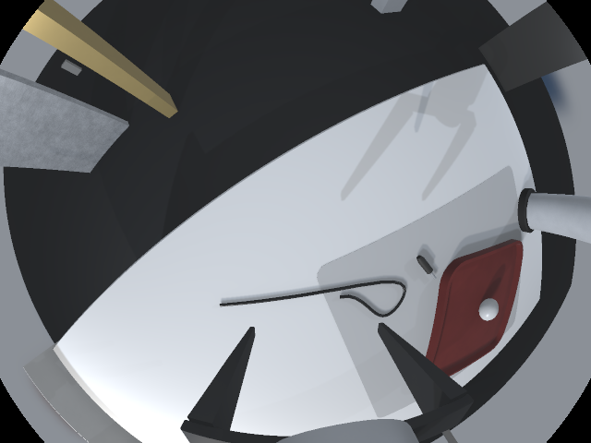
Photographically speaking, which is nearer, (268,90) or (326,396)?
(326,396)

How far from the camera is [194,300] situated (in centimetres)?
23.4

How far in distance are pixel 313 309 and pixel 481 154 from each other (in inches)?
13.65

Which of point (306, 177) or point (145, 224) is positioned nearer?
point (306, 177)

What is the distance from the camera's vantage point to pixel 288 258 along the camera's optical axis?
23.1cm

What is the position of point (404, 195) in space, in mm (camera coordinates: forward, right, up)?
(227, 133, 32)

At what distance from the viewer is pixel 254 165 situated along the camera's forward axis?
3.505 feet

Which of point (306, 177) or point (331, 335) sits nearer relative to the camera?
point (306, 177)

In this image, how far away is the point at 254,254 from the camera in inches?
9.04

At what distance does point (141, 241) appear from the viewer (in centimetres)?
109.1

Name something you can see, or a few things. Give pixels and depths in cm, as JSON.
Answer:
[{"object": "plug", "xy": [426, 266], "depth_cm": 22.7}, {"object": "tray", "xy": [466, 302], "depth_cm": 24.5}, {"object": "ball", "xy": [488, 309], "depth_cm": 21.8}]

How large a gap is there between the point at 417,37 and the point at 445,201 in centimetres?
179.6

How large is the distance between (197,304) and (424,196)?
0.32 m

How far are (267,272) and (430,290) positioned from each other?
0.749 feet

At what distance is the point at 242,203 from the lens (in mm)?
223

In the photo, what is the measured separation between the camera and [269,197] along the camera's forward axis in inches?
8.80

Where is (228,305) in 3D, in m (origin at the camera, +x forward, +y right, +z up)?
(0.230, -0.081, -0.102)

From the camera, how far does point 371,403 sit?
0.27 m
